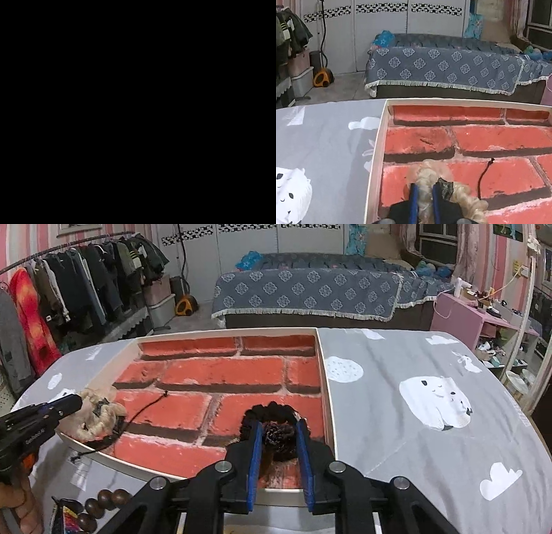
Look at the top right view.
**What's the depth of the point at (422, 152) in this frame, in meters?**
0.231 m, roughly.

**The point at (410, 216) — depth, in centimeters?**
Close to 7.5 cm.

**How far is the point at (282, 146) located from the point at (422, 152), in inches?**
Around 8.5 in.

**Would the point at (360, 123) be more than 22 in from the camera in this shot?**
no

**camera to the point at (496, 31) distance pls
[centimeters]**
314.9 cm.

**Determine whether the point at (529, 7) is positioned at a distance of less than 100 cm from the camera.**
no

